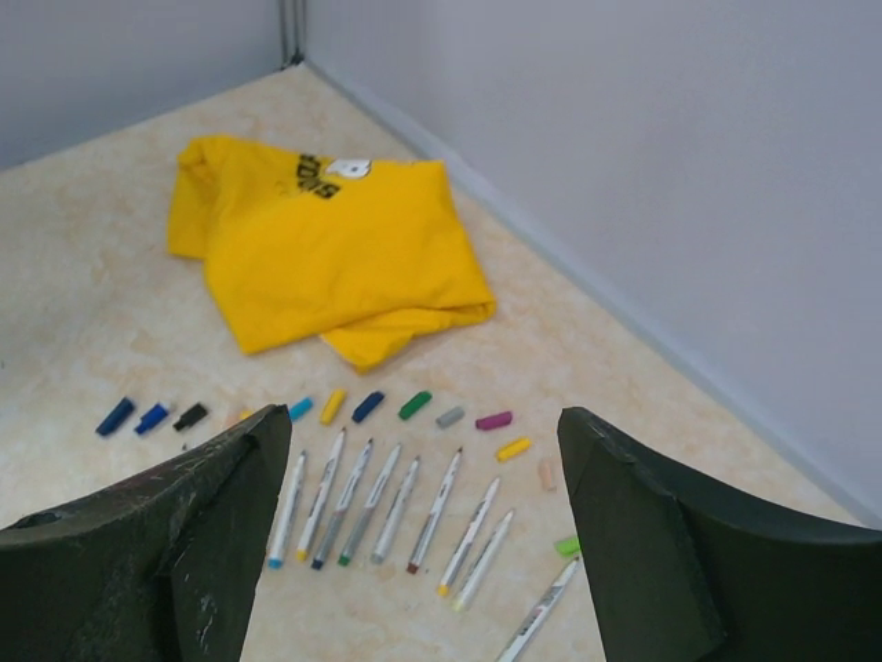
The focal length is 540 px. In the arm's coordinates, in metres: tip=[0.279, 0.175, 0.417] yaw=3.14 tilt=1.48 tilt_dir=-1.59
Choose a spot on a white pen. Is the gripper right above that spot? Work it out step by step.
White pen: at (445, 488)
Where the gripper would land: (346, 611)
Offset right in the picture: about 0.088 m
Offset up in the picture: about 0.112 m
Picture right, in the arm's axes = (cos(yaw), sin(yaw)) = (cos(3.14), sin(3.14)) = (-1.000, 0.002)
Picture up, in the arm's axes = (-sin(yaw), cos(yaw)) = (-0.002, -1.000)
Move = offset right * picture right + offset up * picture up = 0.088 * (-1.000, 0.002) + 0.112 * (-0.002, -1.000) = (-0.088, -0.112) m
Target = tip + move = (0.279, 0.175) + (-0.088, -0.112) = (0.191, 0.063) m
Distance to move = sqrt((-0.088)^2 + (-0.112)^2) = 0.142 m
Lined up (within 0.02 m)? 0.142 >= 0.02, so no
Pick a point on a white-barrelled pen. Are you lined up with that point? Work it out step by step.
White-barrelled pen: at (285, 520)
Where the gripper would land: (346, 611)
Offset right in the picture: about -0.064 m
Offset up in the picture: about 0.074 m
Picture right, in the arm's axes = (cos(yaw), sin(yaw)) = (cos(3.14), sin(3.14)) = (-1.000, 0.002)
Picture up, in the arm's axes = (-sin(yaw), cos(yaw)) = (-0.002, -1.000)
Move = offset right * picture right + offset up * picture up = -0.064 * (-1.000, 0.002) + 0.074 * (-0.002, -1.000) = (0.064, -0.074) m
Target = tip + move = (0.279, 0.175) + (0.064, -0.074) = (0.343, 0.101) m
Distance to move = sqrt(0.064^2 + (-0.074)^2) = 0.098 m
Lined up (within 0.02 m)? 0.098 >= 0.02, so no
